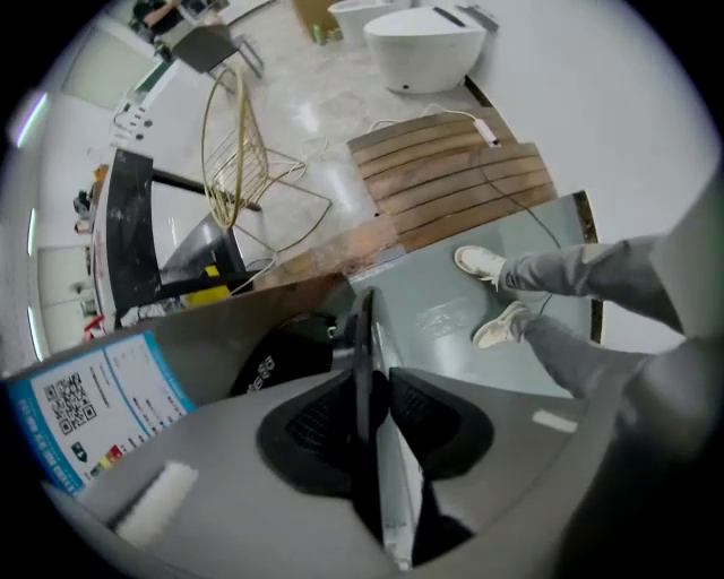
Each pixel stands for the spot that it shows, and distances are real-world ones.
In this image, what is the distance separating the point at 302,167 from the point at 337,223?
0.42 m

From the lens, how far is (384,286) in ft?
2.04

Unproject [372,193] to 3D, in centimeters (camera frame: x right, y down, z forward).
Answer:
(2.9, -39.0, 67.1)

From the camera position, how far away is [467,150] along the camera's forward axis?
0.60 meters

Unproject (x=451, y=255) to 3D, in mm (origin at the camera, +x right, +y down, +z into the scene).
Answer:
(315, -113, 581)

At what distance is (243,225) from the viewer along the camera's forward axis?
3.072ft

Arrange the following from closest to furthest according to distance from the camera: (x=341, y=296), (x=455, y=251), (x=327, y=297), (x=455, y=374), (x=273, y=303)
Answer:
(x=273, y=303) → (x=327, y=297) → (x=341, y=296) → (x=455, y=251) → (x=455, y=374)

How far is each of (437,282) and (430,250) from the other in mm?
119

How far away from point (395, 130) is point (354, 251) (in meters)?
0.71

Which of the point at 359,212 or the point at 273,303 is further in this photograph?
the point at 359,212

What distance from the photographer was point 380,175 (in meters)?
0.74

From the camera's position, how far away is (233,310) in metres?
0.15

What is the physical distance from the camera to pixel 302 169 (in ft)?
2.82

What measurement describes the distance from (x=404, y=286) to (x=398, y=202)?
35.3 centimetres

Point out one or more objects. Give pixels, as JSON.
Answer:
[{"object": "door", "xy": [365, 329]}]

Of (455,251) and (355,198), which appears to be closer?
(455,251)

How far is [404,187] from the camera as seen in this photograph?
651 millimetres

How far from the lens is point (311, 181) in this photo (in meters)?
0.87
